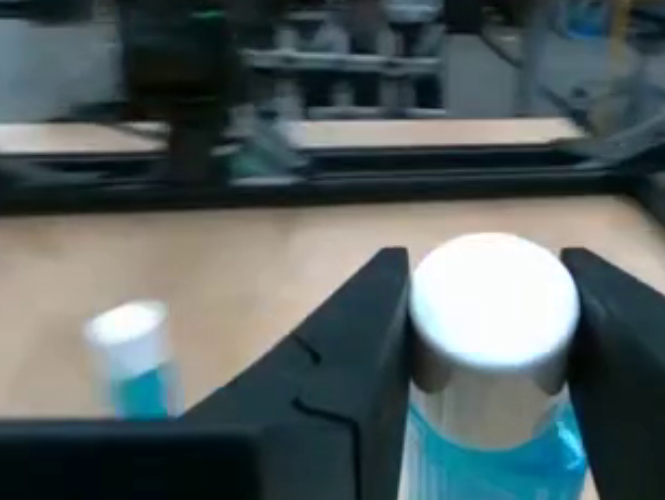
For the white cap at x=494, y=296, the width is 2cm.
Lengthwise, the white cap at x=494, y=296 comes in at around 3cm.
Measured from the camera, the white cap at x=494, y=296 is 9cm away.
